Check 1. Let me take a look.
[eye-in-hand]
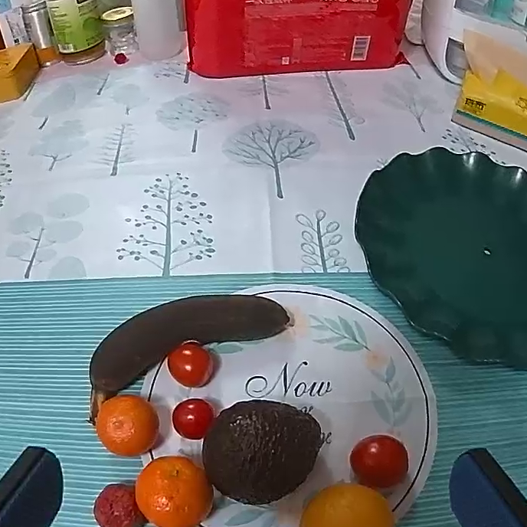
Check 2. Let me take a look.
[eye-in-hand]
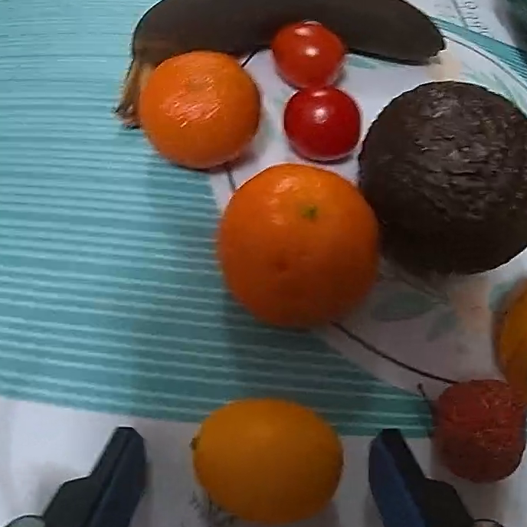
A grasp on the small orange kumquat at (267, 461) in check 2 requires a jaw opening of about 0.04 metres.
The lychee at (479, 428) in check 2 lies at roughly 0.11 metres from the camera.
